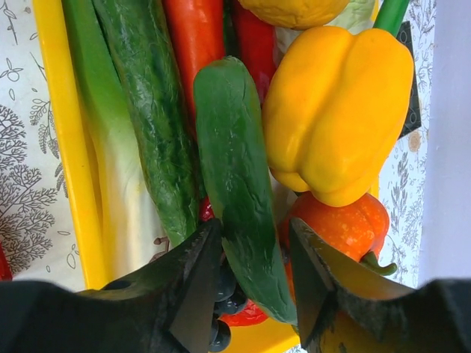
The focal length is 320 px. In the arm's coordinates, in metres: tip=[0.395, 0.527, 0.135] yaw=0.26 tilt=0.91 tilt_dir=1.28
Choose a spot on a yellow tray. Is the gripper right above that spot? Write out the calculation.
Yellow tray: pixel (262, 340)
Spot straight below the gripper: (254, 222)
Offset right in the image ~ 0.055 m
Offset up in the image ~ -0.120 m
Image right, in the arm's axes = (cos(yaw), sin(yaw)) = (cos(0.26), sin(0.26)) = (0.966, 0.257)
Image up, in the arm's axes = (-sin(yaw), cos(yaw)) = (-0.257, 0.966)
Move = offset right * image right + offset up * image up = 0.055 * (0.966, 0.257) + (-0.120) * (-0.257, 0.966) = (0.084, -0.102) m
Target = tip + move = (0.395, 0.527) + (0.084, -0.102) = (0.479, 0.425) m
Length of the move = sqrt(0.084**2 + (-0.102)**2) = 0.132 m
Lined up (within 0.02 m)? 0.132 >= 0.02, so no
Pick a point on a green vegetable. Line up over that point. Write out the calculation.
Green vegetable: pixel (233, 164)
Spot straight below the gripper: (254, 222)
Offset right in the image ~ -0.013 m
Offset up in the image ~ 0.028 m
Image right, in the arm's axes = (cos(yaw), sin(yaw)) = (cos(0.26), sin(0.26)) = (0.966, 0.257)
Image up, in the arm's axes = (-sin(yaw), cos(yaw)) = (-0.257, 0.966)
Move = offset right * image right + offset up * image up = -0.013 * (0.966, 0.257) + 0.028 * (-0.257, 0.966) = (-0.020, 0.024) m
Target = tip + move = (0.395, 0.527) + (-0.020, 0.024) = (0.375, 0.551) m
Length of the move = sqrt((-0.020)**2 + 0.024**2) = 0.031 m
Already lined up (within 0.02 m)? 0.031 >= 0.02, so no
